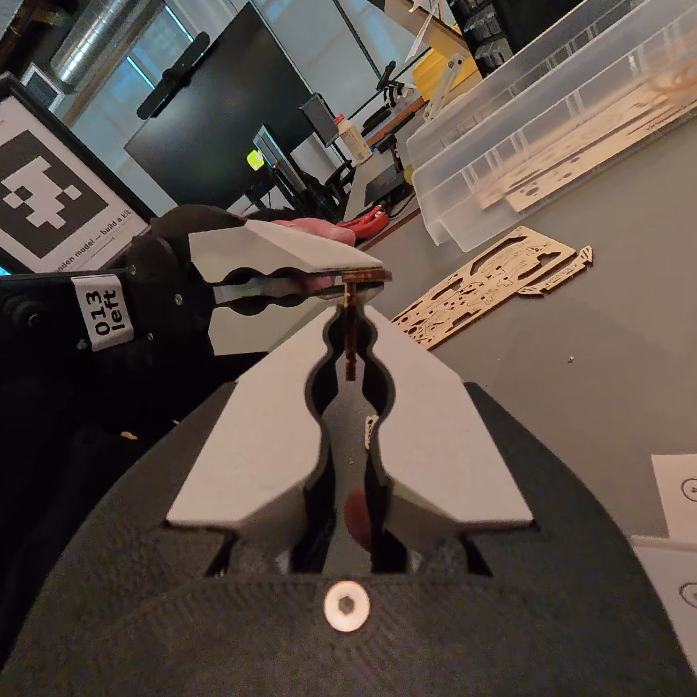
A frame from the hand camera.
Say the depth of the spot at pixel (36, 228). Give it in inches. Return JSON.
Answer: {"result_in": 25.2}
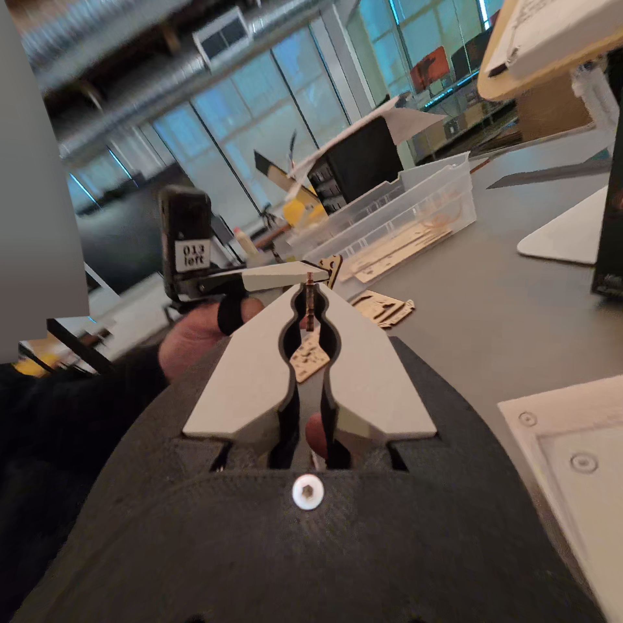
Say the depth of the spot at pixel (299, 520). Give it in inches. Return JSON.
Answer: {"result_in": 1.8}
